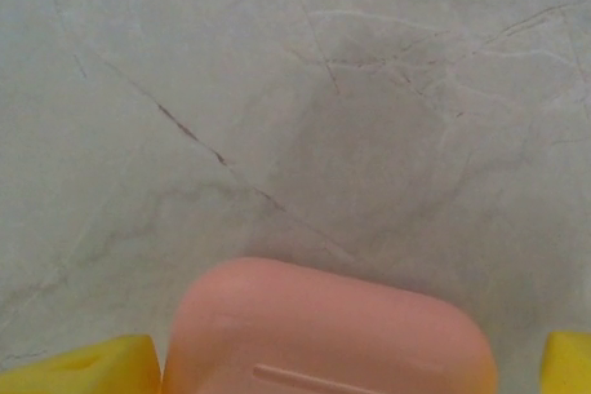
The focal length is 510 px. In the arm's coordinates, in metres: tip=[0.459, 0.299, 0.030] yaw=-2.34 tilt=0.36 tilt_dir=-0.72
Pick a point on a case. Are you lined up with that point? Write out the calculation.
Case: at (303, 372)
Spot straight below the gripper: (347, 359)
Gap right in the image ≈ -0.008 m
Gap up in the image ≈ 0.001 m
Image right, in the arm's axes = (cos(yaw), sin(yaw)) = (cos(-2.34), sin(-2.34)) = (-0.696, -0.718)
Image up, in the arm's axes = (-sin(yaw), cos(yaw)) = (0.718, -0.696)
Move = gap right × image right + gap up × image up = -0.008 × (-0.696, -0.718) + 0.001 × (0.718, -0.696) = (0.006, 0.005) m
Target = tip + move = (0.459, 0.299) + (0.006, 0.005) = (0.465, 0.304) m
Length of the move = √(0.006² + 0.005²) = 0.008 m
Lined up (within 0.02 m)? 0.008 < 0.02, so yes
